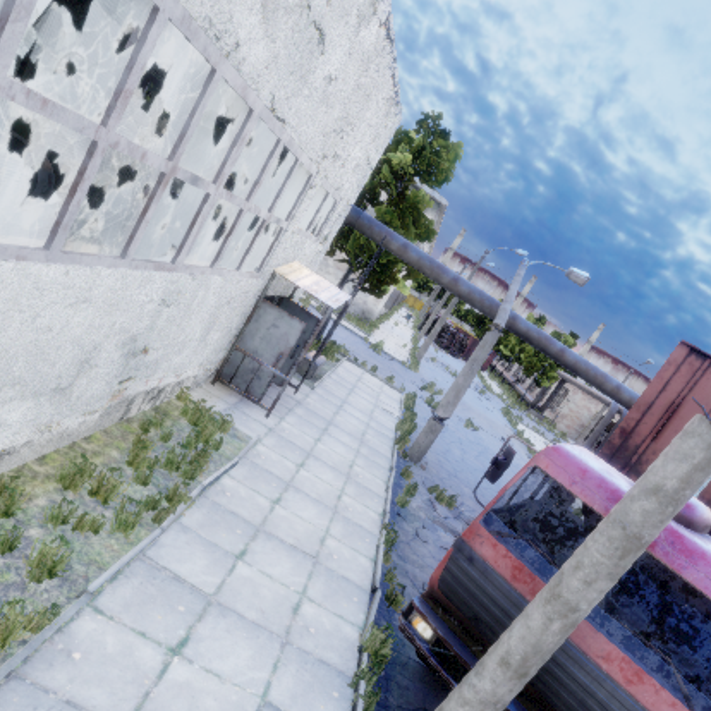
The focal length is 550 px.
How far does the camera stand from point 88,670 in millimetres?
4783

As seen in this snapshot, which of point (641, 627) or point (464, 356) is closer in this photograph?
point (641, 627)

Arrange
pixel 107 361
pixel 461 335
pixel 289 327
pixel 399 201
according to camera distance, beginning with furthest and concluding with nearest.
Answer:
pixel 461 335
pixel 399 201
pixel 289 327
pixel 107 361

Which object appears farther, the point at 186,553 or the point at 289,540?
the point at 289,540

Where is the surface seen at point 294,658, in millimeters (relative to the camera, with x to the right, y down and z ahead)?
(-704, 3563, 6144)

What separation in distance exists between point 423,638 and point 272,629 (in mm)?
1871

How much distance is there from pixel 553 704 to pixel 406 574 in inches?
187

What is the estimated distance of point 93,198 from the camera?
57.1 ft

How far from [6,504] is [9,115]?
43.2ft

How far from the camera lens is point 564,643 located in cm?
493

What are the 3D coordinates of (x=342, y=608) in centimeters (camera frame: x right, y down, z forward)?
(-17, 364, 752)

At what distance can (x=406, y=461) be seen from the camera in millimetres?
15817

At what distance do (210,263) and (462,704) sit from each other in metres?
7.32

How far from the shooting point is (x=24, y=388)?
241 inches

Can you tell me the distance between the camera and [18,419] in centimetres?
632

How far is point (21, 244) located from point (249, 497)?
17.3 feet

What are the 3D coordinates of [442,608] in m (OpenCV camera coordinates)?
(1.00, 2.90, 5.91)

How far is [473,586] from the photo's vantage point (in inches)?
220

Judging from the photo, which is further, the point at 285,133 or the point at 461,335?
the point at 461,335

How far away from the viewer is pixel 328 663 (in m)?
6.34

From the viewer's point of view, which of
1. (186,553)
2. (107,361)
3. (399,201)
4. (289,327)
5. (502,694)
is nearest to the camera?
(502,694)

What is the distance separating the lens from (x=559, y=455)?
5929 mm

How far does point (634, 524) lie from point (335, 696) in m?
3.96
